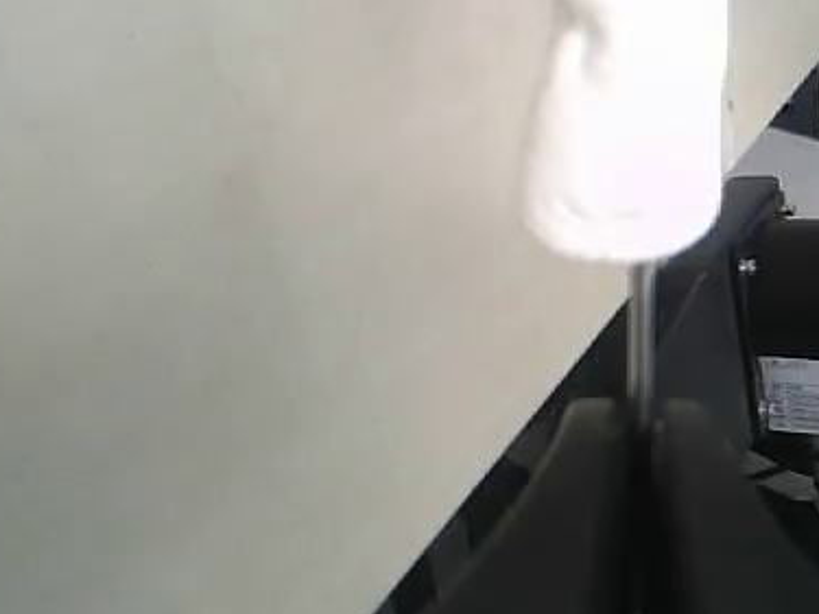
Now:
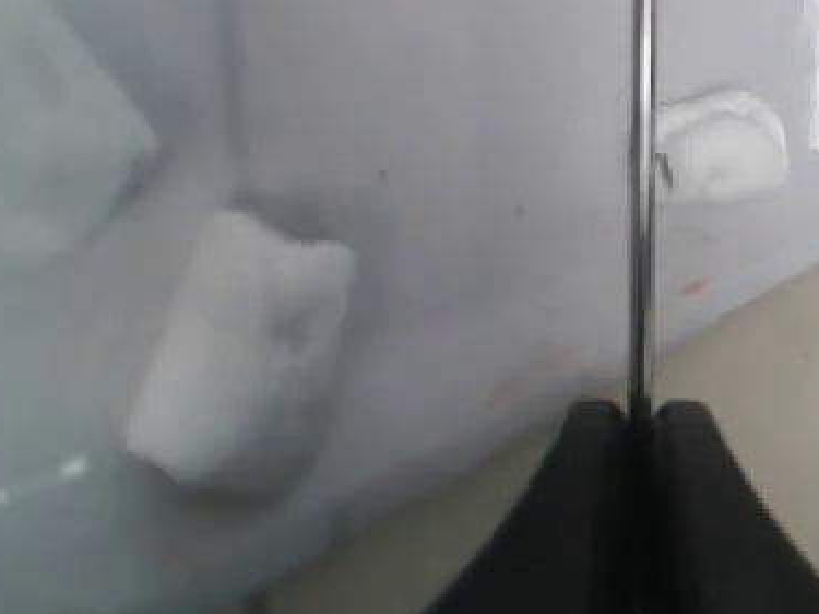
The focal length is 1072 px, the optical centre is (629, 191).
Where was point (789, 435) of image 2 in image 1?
out of view
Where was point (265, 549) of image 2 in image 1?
out of view
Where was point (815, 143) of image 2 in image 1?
out of view
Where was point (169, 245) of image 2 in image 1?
out of view
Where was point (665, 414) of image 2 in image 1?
on the gripper
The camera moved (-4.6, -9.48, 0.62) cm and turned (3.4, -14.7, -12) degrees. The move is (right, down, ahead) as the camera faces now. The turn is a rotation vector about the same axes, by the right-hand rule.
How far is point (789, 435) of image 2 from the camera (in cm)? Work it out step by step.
Same point in image 1: out of view, so can't triangulate
Depth ≈ 24.0 cm
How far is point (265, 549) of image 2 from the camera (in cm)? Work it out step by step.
Same point in image 1: out of view, so can't triangulate
Depth ≈ 13.3 cm
